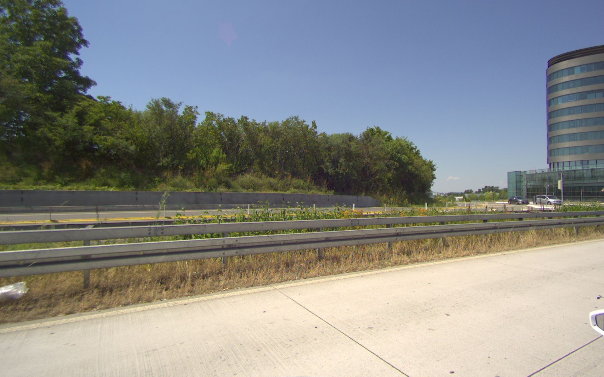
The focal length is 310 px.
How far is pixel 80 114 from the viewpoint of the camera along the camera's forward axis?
1999cm

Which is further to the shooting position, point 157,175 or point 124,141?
point 157,175

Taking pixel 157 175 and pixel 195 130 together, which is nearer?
pixel 157 175

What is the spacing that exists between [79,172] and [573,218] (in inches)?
960

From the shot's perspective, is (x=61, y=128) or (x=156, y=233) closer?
(x=156, y=233)

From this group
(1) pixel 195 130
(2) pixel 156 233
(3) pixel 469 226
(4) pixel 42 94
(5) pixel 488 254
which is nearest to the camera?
(2) pixel 156 233

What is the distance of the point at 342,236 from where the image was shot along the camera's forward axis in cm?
649

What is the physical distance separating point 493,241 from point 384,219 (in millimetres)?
4008

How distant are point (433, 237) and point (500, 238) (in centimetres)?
240

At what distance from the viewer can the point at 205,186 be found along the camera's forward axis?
2084 cm

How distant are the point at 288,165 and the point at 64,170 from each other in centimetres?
1608

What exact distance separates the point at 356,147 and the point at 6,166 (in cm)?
2779

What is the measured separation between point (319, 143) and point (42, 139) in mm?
20677

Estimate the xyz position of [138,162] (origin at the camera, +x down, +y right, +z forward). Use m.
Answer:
(-1.82, -10.97, 20.46)

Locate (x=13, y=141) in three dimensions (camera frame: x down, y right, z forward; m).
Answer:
(-2.86, -17.45, 18.60)

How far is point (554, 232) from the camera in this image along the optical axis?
35.5 ft

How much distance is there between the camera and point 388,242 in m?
7.44

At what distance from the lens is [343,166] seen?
95.0 feet

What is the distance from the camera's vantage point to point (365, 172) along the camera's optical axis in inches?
1381

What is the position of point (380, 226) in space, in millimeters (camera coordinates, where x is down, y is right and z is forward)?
(945, 2084, 8429)

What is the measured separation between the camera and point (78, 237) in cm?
431

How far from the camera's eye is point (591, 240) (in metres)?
10.1

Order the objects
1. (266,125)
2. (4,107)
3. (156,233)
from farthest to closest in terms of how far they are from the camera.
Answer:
1. (266,125)
2. (4,107)
3. (156,233)
